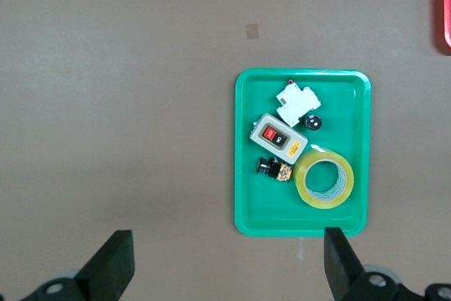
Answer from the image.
The width across the green tray works out to 10.4 inches.
The breadth of the tape is about 4.6 inches.
